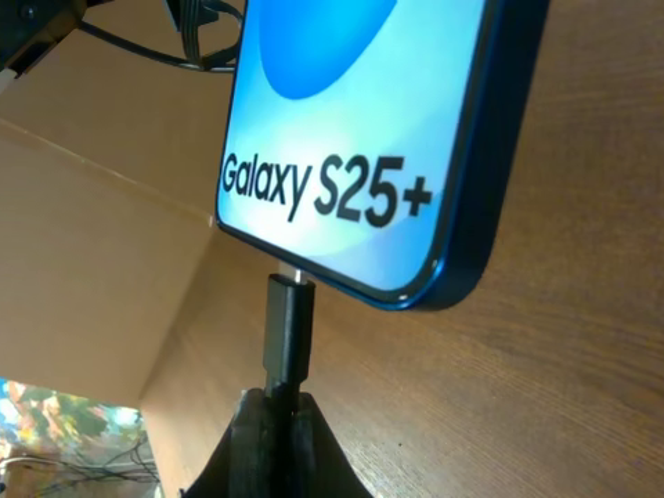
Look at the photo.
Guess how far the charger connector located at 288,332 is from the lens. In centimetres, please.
8.8
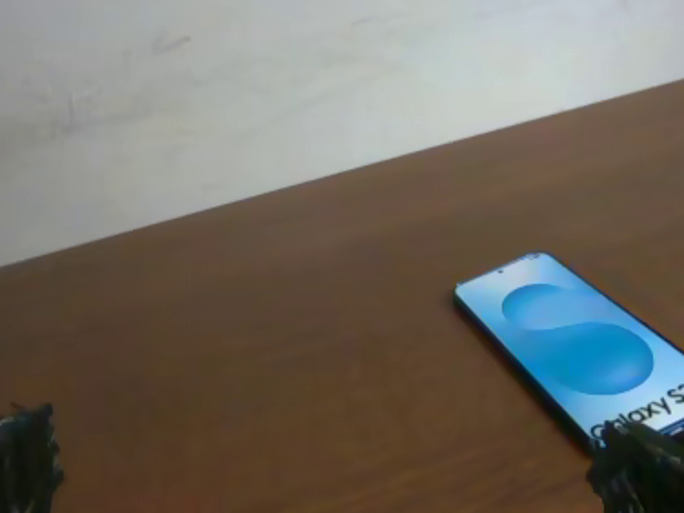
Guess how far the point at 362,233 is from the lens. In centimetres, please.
50.9
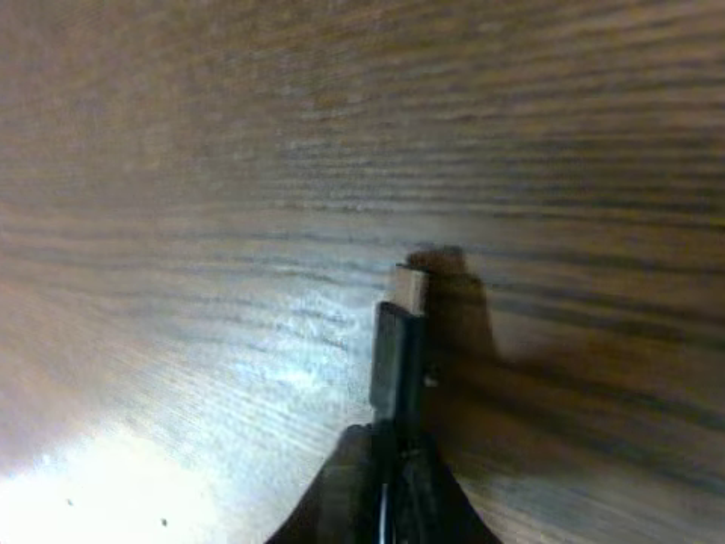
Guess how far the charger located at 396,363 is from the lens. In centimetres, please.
8.3
